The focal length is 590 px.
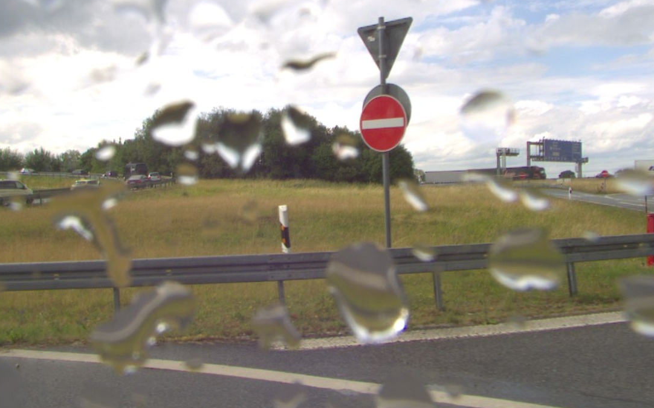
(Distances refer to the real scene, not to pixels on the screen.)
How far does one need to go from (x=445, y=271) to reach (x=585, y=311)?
1.66 meters

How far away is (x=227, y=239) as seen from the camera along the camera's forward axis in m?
24.9

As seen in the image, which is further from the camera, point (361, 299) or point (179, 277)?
point (361, 299)

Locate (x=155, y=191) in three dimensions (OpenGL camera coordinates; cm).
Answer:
(-1723, 126, -5763)

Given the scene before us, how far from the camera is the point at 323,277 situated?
712 cm

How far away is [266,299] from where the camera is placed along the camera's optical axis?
9093 mm

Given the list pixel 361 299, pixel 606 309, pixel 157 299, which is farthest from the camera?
pixel 157 299

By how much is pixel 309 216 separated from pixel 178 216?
7140mm

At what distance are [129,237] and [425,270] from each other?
2136cm

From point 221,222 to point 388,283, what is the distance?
828 inches

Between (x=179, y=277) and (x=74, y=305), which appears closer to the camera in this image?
(x=179, y=277)

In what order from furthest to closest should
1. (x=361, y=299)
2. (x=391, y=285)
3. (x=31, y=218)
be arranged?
(x=31, y=218), (x=391, y=285), (x=361, y=299)

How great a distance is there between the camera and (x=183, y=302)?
9.29m

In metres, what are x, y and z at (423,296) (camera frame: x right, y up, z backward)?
(1.27, -1.20, -8.29)

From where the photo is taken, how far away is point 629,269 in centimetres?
1107

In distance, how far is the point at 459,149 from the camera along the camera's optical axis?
7882 millimetres

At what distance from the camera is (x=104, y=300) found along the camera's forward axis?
909cm

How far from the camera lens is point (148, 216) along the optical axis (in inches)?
1251

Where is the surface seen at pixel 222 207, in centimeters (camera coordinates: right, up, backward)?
(-634, -23, -3537)

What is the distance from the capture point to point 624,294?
8449 millimetres

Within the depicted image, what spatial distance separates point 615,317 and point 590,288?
2.26m

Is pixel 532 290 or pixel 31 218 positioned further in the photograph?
pixel 31 218

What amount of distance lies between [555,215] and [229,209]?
1731cm
